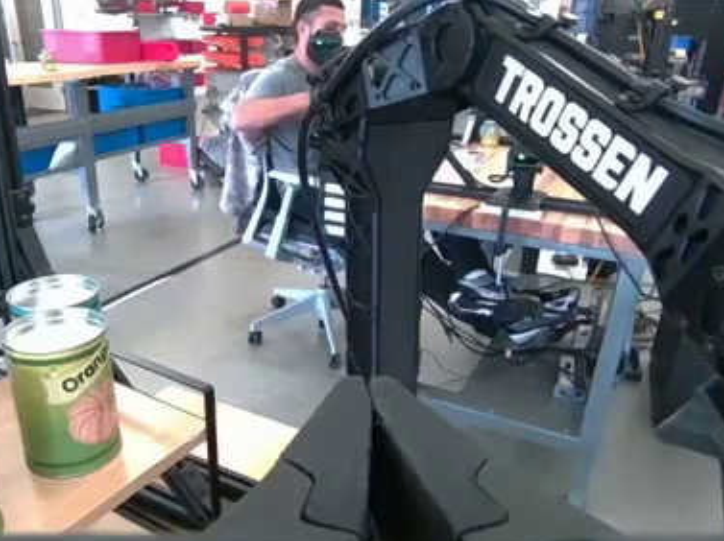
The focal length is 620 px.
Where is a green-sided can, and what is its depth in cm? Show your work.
Pixel: (54, 292)
Opposite edges: (6, 299), (98, 290)
Size in pixels = √((98 - 6)² + (299 - 290)²) = 92 px
Physical size ≈ 6.6 cm
Depth = focal length · physical size / size in pixels = 620 · 6.6 / 92 = 44.5 cm
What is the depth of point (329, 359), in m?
2.61
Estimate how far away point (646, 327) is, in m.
2.67
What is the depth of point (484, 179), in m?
1.84
